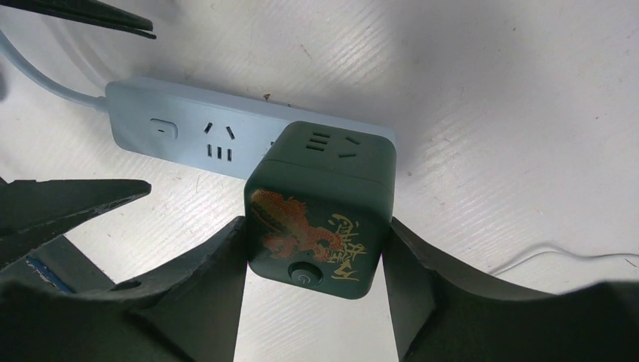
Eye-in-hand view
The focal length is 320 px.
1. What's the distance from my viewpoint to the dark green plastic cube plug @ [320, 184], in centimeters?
11.4
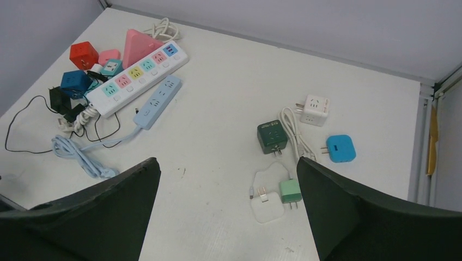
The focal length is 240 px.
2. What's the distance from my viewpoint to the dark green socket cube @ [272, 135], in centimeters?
53.3
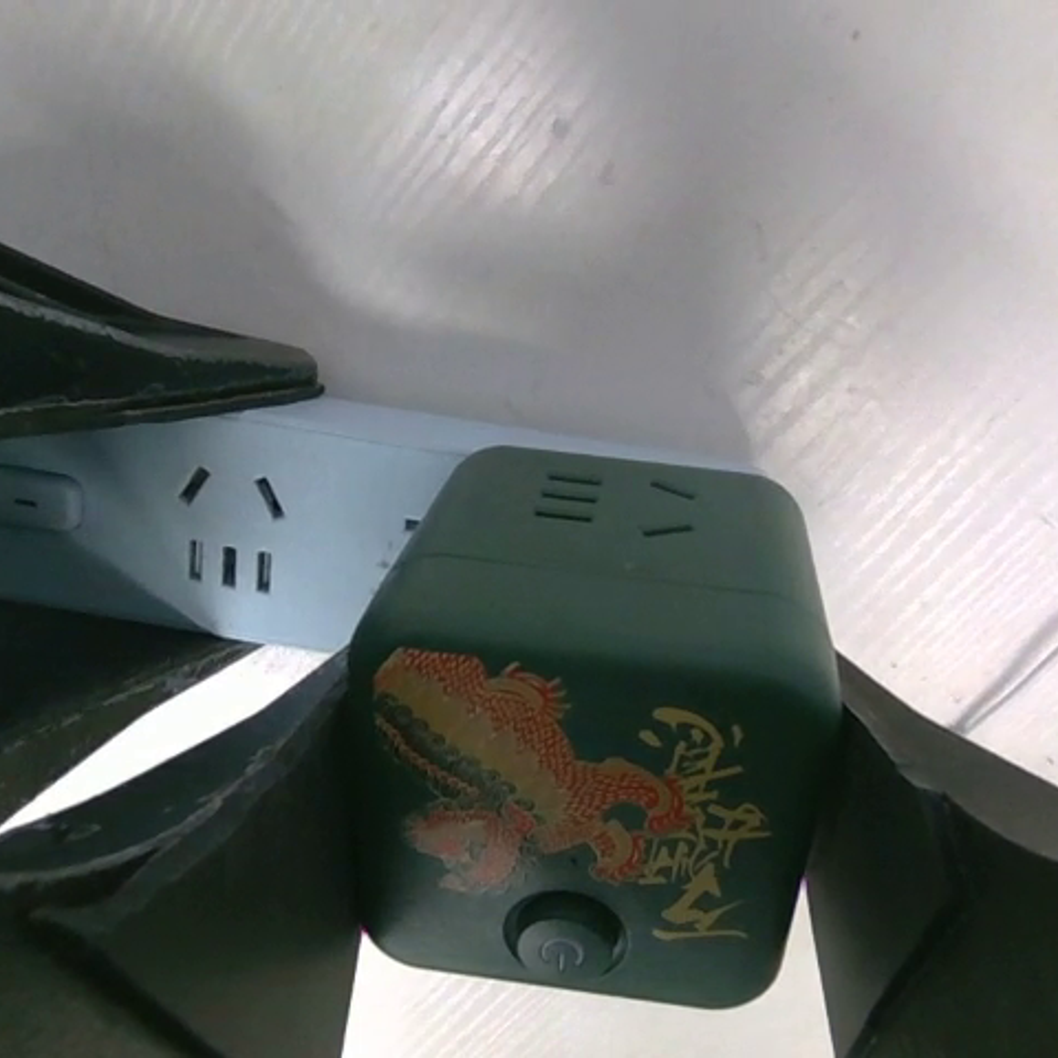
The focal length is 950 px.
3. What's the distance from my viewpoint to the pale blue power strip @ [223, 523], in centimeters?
17.0
